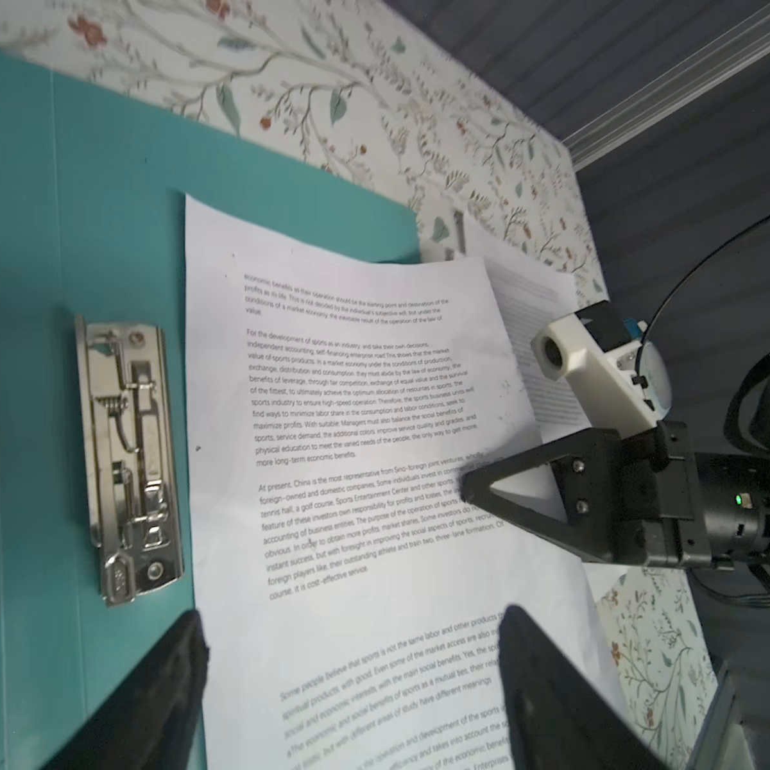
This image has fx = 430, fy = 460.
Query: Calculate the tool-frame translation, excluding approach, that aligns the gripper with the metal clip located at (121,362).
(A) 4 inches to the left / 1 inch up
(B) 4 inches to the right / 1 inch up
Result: A
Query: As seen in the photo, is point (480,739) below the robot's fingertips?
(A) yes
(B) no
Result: A
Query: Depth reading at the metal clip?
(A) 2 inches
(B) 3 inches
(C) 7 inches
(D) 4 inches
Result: C
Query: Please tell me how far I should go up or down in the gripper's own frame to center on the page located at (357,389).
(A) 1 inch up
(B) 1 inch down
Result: B
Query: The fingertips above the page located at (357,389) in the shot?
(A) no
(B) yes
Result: A
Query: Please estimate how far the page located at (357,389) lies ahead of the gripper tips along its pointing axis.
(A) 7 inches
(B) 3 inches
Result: A
